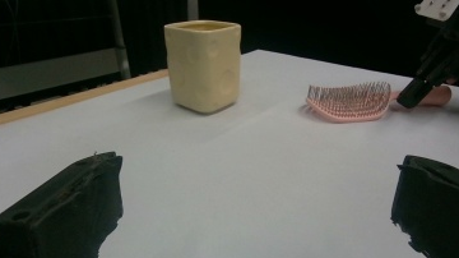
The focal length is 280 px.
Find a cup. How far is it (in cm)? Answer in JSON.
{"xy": [202, 41], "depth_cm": 33.0}
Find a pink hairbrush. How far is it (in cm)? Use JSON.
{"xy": [353, 104], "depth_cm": 39.1}
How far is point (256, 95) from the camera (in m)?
0.458
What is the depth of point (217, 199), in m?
0.244
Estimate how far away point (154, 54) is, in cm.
226.0
